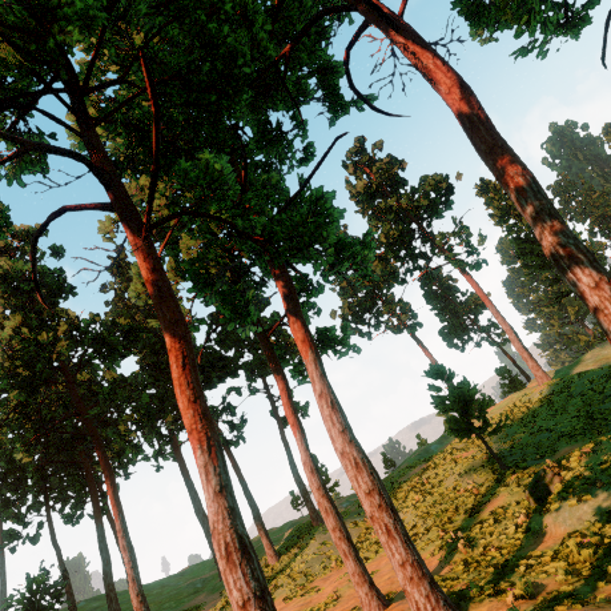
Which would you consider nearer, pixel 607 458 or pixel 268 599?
pixel 268 599

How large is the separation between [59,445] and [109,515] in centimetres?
748

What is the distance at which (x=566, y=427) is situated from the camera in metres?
24.1

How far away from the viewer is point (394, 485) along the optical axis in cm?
3174

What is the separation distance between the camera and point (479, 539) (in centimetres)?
1602

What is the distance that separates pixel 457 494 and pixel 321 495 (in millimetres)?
10945

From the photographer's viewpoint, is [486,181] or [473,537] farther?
[486,181]

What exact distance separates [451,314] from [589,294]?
52947mm

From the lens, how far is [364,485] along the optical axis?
37.3ft

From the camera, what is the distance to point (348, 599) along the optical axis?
17.3 m

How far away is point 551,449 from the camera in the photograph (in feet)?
74.6

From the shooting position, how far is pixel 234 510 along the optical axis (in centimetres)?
605

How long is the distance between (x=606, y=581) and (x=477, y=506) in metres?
10.8

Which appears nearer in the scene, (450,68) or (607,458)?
(450,68)

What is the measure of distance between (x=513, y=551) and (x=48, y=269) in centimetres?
3219

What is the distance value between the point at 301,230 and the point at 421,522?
751 inches

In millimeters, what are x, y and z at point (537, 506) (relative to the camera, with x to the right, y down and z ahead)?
(8285, 7243, 15289)

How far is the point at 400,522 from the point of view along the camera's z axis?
11035mm

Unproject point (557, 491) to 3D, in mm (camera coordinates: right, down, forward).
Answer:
(8542, 6374, 14537)

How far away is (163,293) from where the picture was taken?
745cm

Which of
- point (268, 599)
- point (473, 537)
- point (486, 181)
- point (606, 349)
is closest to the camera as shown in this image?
point (268, 599)

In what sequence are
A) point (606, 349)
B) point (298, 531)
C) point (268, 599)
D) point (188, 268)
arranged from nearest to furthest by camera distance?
point (268, 599), point (188, 268), point (298, 531), point (606, 349)

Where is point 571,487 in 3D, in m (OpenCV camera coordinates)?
(8.85, 6.11, 14.25)
